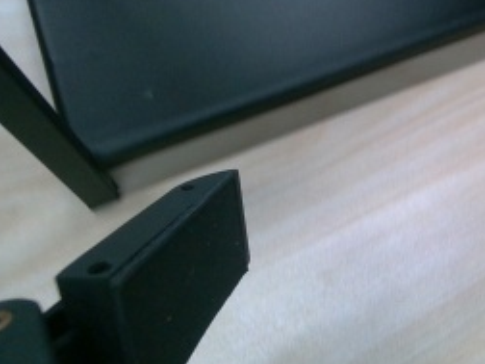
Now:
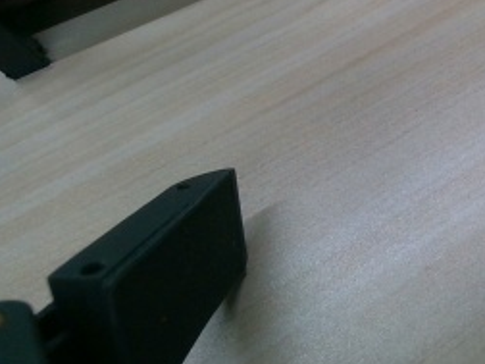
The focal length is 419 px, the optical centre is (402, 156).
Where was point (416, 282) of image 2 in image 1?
[401, 356]
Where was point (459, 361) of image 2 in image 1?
out of view
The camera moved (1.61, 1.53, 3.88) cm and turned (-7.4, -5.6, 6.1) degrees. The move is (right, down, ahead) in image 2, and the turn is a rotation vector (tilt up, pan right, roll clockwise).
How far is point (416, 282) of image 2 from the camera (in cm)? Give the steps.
Same point in image 1: (401, 356)
Lens distortion: small
With the camera's turn undone = (401, 356) rotated by (7.4, 5.6, -6.1) degrees = (459, 291)
Shift in x = 459 − 416 = 43 px
Pixels from centre = 459 − 402 = 57 px
Depth = (focal length × move right − pixels from centre × move ahead) ÷ shift = (419 × 1.61 − 57 × 3.88) ÷ 43 = (674.59 − 221.16) ÷ 43 = 453.43 ÷ 43 = 10.5 cm
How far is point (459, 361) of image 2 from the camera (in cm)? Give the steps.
Same point in image 1: out of view, so can't triangulate
Depth ≈ 10.1 cm
